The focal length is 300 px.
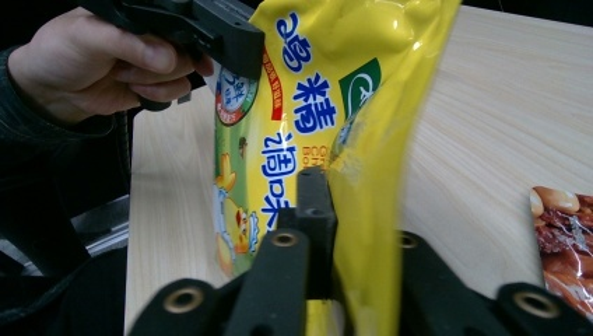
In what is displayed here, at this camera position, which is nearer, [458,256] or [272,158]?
[272,158]

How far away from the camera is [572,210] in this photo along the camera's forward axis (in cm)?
20.2

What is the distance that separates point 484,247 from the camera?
20.4 cm

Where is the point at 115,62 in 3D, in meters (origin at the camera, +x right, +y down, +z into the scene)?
(-0.112, -0.066, 0.188)

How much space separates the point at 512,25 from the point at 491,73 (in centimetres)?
14.4

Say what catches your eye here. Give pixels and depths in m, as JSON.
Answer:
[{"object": "yellow pouch", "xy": [308, 90], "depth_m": 0.111}]

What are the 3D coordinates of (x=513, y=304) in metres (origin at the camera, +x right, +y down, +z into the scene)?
(0.038, 0.024, 0.052)

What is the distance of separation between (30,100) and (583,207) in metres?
0.386

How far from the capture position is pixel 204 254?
253mm

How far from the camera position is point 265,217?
14.2 cm

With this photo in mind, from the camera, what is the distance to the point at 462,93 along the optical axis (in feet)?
1.116

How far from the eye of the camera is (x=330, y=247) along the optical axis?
7.5cm

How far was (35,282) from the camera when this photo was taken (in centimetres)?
36.6

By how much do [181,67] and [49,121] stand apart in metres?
0.124

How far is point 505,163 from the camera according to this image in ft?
0.829

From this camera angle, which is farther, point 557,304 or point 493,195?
point 493,195
